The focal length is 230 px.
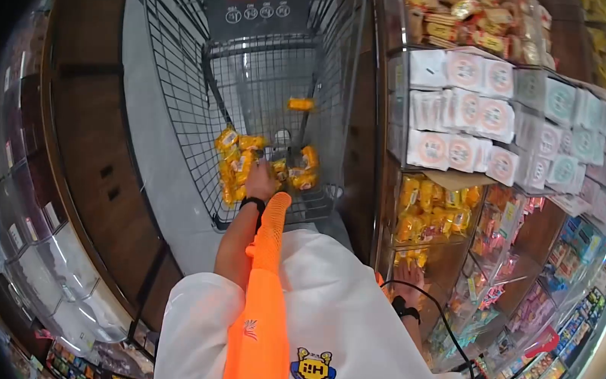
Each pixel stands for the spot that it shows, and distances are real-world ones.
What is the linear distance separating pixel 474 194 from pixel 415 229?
21.2cm

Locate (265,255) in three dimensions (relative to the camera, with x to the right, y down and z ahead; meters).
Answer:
(-0.057, 0.098, 0.338)

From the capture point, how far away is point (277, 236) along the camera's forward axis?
407 millimetres

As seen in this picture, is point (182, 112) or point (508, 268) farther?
point (508, 268)

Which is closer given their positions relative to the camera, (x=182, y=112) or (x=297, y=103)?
(x=182, y=112)

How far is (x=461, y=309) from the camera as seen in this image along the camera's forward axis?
25.23 inches

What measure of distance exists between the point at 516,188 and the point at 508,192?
0.123ft

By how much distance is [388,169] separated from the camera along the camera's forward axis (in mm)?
701

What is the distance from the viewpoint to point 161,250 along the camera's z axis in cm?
121.1

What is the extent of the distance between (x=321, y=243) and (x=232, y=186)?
1.192 ft

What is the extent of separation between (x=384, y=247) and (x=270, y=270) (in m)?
0.625

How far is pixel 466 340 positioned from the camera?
28.30 inches

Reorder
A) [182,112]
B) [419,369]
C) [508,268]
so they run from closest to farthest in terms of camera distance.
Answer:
[419,369] < [182,112] < [508,268]

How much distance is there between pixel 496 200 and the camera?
1.604ft

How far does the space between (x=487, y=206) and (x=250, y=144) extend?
0.780 metres

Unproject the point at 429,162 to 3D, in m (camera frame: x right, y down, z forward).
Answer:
(0.295, -0.067, 0.491)

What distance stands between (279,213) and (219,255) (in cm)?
16.7

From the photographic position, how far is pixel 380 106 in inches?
25.95

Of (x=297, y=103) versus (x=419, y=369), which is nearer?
(x=419, y=369)

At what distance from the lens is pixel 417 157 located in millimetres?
497

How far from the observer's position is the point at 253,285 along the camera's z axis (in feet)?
0.891

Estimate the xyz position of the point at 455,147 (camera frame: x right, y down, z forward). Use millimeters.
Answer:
(356, -105, 458)

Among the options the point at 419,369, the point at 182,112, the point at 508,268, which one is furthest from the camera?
the point at 508,268
